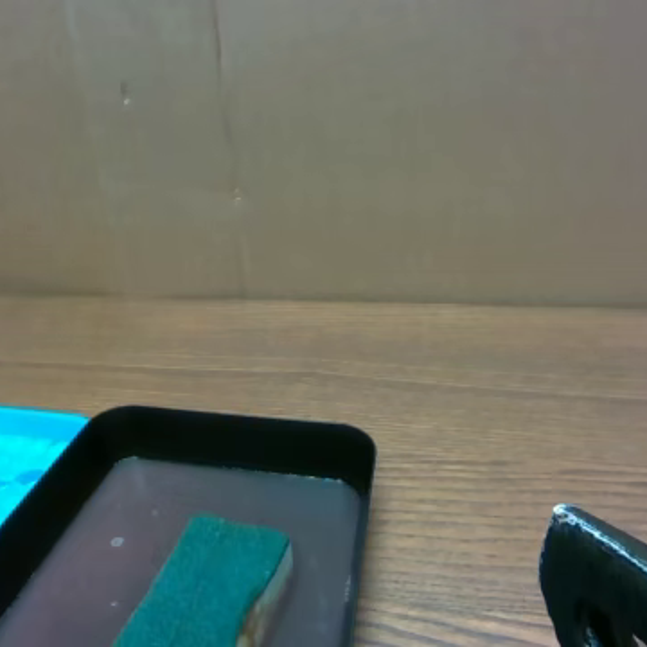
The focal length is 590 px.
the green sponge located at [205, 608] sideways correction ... 0.024 m left.
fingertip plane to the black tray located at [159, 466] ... 0.247 m.
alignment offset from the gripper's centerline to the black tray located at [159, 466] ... 0.070 m left, then 0.183 m down.
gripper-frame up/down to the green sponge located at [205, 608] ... 0.152 m down.
